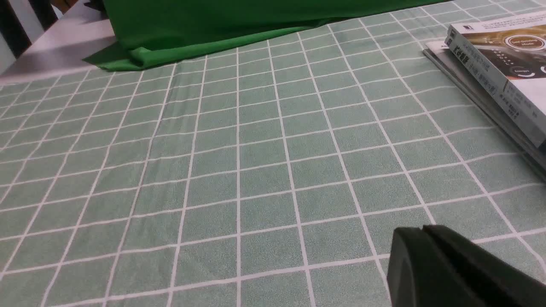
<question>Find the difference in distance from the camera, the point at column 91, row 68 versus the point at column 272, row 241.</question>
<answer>35.3 cm</answer>
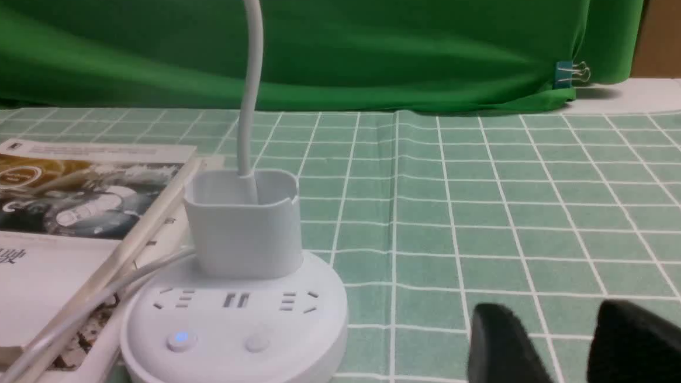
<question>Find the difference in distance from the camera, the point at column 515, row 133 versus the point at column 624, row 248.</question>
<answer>17.4 cm</answer>
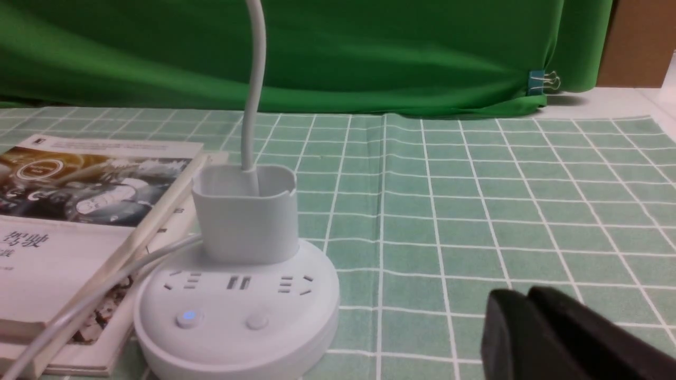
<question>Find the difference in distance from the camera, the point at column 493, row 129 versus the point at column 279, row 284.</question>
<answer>26.8 cm</answer>
